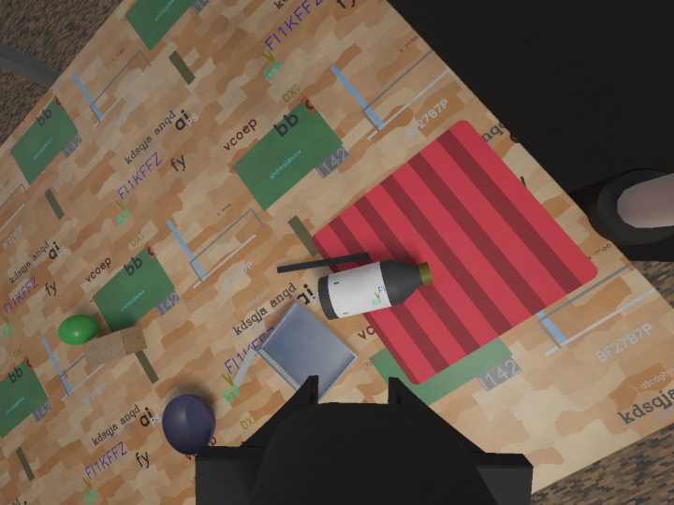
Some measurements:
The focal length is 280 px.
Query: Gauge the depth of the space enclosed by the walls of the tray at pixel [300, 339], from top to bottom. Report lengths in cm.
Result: 1.3
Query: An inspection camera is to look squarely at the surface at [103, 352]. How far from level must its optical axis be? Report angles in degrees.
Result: 90
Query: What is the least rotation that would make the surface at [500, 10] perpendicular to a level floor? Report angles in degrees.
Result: 0
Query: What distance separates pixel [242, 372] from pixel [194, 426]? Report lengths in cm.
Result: 14.3
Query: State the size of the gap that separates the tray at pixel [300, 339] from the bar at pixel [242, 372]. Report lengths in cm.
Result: 0.7
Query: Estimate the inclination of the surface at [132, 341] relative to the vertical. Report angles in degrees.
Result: 0
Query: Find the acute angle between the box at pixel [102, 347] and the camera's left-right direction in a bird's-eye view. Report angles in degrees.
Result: 20
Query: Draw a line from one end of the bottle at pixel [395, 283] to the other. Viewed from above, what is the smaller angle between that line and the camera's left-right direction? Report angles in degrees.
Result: 15
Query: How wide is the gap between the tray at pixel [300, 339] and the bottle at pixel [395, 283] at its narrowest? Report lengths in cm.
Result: 2.4
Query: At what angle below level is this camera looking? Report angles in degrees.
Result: 77
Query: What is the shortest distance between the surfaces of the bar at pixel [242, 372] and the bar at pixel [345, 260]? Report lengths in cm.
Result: 13.3
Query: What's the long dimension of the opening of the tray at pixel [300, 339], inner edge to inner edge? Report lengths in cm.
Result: 12.0
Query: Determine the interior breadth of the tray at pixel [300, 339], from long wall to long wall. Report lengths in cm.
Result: 10.2
